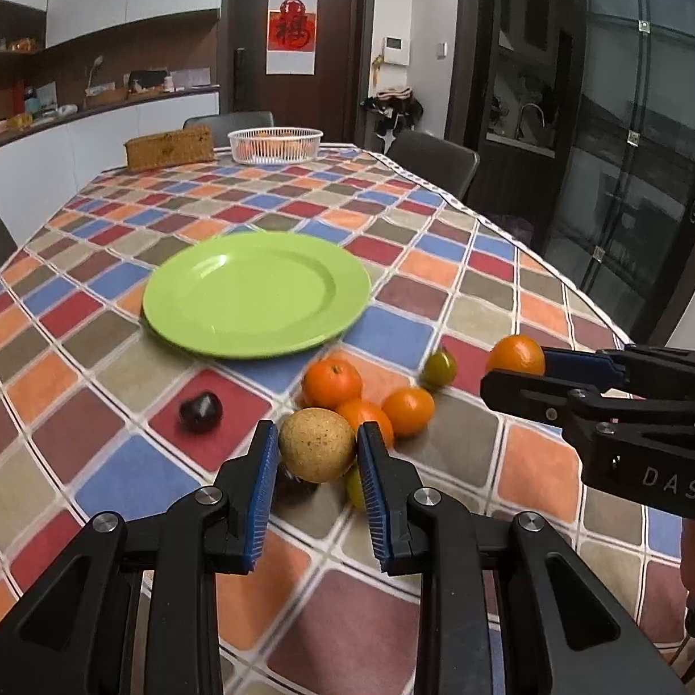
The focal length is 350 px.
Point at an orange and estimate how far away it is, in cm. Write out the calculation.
Pixel: (407, 406)
Endpoints: (399, 388), (420, 429)
Span in pixels = √((420 − 399)² + (429 − 388)²) = 46 px
Real span ≈ 3.0 cm
Depth = focal length × real span ÷ span in pixels = 350 × 3.0 ÷ 46 = 22.8 cm
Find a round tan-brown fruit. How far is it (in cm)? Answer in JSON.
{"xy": [316, 437], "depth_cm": 11.6}
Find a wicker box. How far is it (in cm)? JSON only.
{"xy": [186, 144], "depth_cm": 79.9}
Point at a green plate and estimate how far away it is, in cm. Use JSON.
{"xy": [240, 296], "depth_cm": 33.1}
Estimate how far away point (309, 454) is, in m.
0.115
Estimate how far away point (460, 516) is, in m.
0.069
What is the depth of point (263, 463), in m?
0.094
